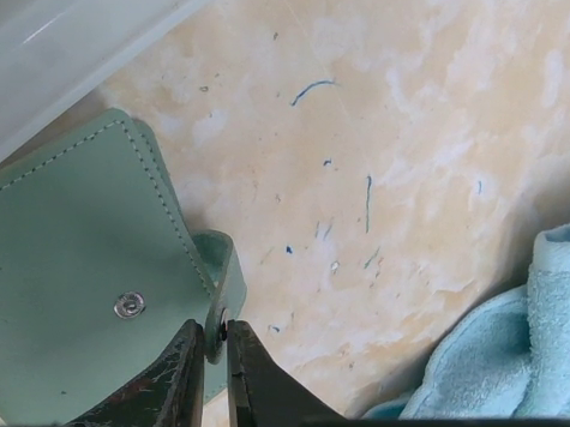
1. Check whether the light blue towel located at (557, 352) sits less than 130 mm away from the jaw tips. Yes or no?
No
